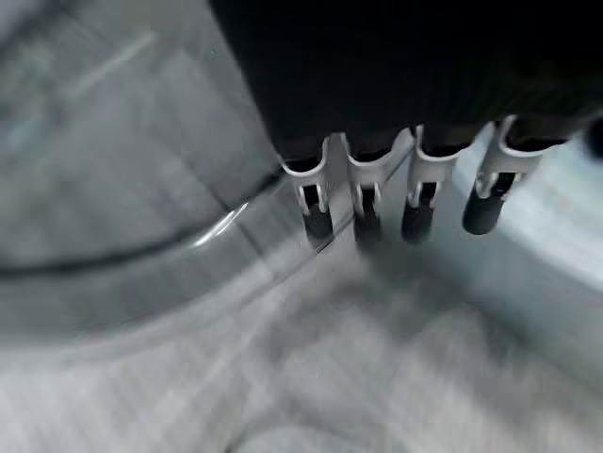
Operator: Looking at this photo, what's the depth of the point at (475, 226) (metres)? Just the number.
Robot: 0.132
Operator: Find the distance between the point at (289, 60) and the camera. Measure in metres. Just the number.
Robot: 0.060
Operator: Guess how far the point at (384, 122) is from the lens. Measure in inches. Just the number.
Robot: 2.6
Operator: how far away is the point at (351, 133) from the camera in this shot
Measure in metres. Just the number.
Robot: 0.075
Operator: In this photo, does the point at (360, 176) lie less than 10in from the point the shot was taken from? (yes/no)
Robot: Yes.
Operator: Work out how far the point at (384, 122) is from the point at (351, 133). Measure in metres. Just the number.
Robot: 0.011
